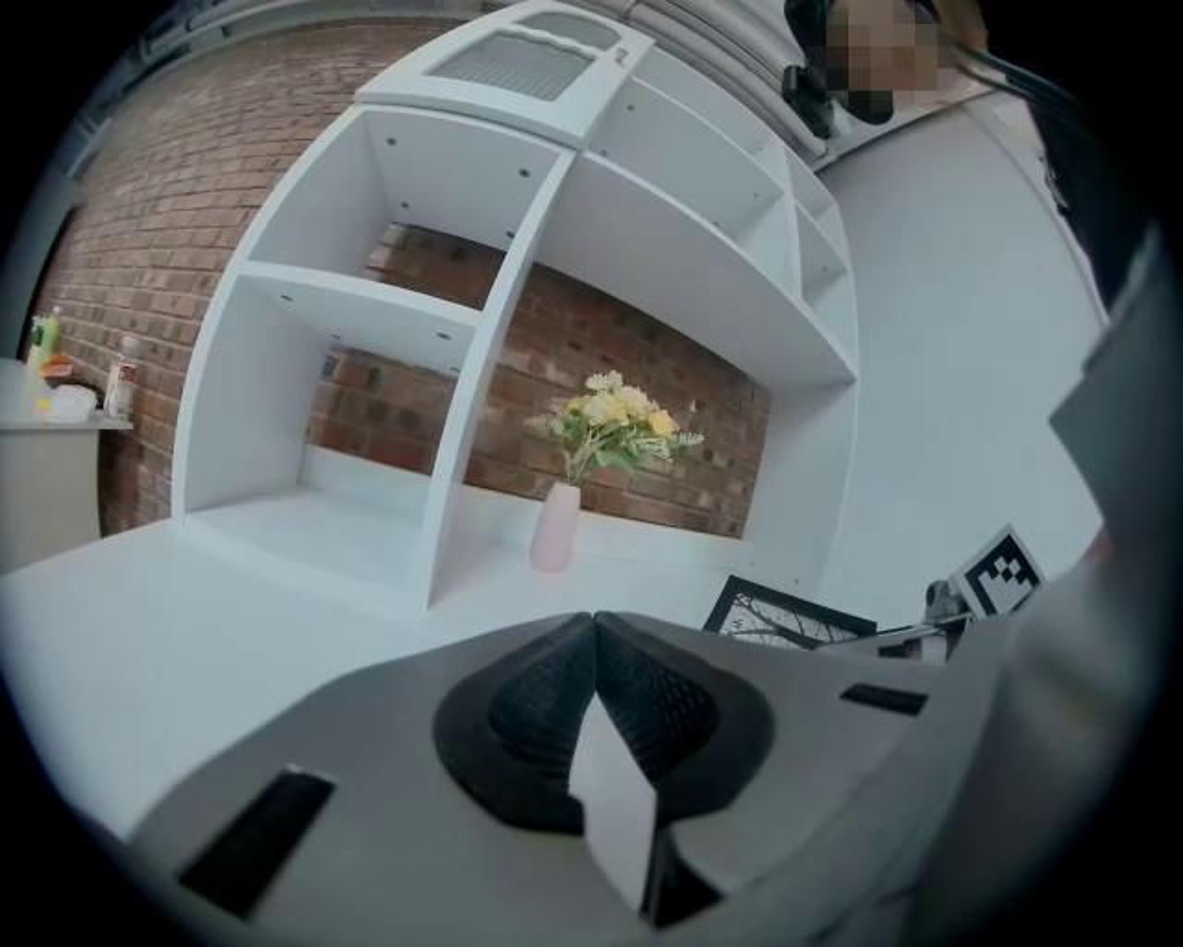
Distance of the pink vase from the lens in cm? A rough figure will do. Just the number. 37
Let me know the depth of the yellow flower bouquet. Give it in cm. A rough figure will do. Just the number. 37
